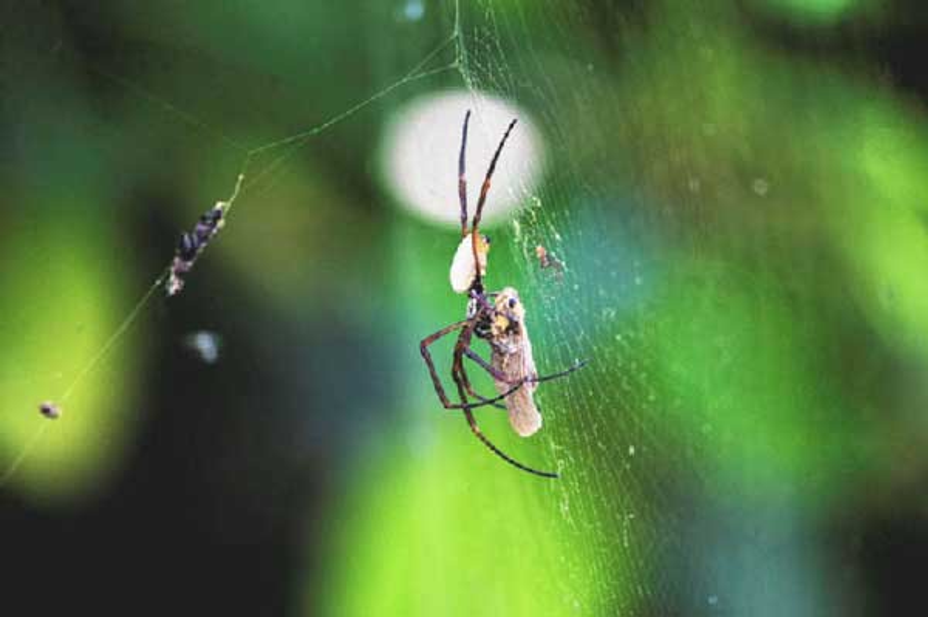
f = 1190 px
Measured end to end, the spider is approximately 0.09 metres.
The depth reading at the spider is 0.31 metres.
